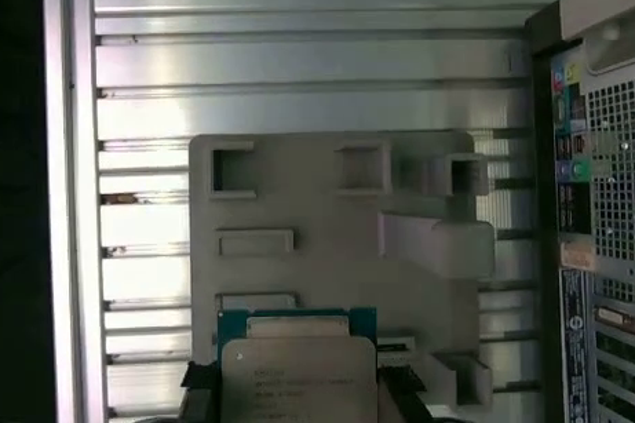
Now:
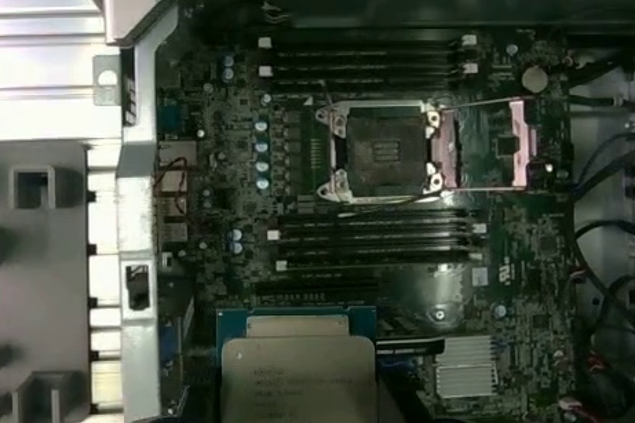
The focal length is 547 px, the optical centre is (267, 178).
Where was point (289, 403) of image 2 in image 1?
moved
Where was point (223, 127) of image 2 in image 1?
hidden
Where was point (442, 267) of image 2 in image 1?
out of view
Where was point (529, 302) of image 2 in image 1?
out of view
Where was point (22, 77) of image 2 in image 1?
[412, 69]
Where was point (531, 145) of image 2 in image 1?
out of view
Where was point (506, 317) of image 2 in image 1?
out of view
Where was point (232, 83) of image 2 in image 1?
hidden
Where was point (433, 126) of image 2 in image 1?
out of view
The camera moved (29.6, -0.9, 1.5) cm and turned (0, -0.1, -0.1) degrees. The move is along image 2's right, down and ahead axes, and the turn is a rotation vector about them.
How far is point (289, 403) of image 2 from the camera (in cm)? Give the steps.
In image 1: it moved, so can't triangulate
Estimated depth ≈ 14.4 cm
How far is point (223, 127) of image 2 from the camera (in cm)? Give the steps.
In image 1: hidden, so can't triangulate
Estimated depth ≈ 39.6 cm
